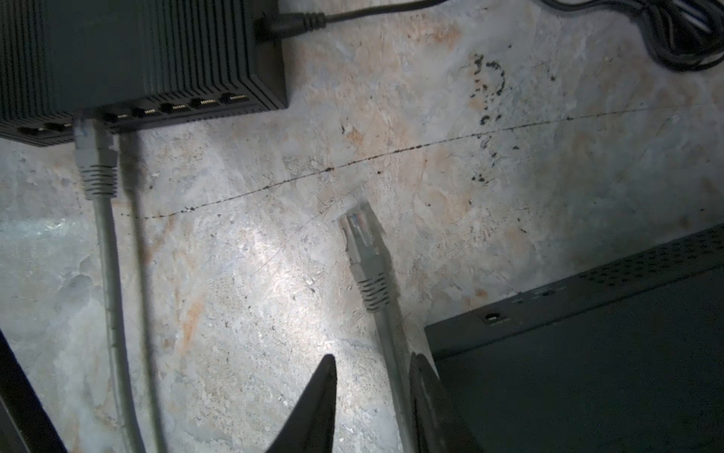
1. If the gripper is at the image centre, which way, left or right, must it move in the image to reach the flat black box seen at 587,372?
right
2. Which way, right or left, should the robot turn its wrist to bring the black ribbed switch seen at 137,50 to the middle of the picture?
left
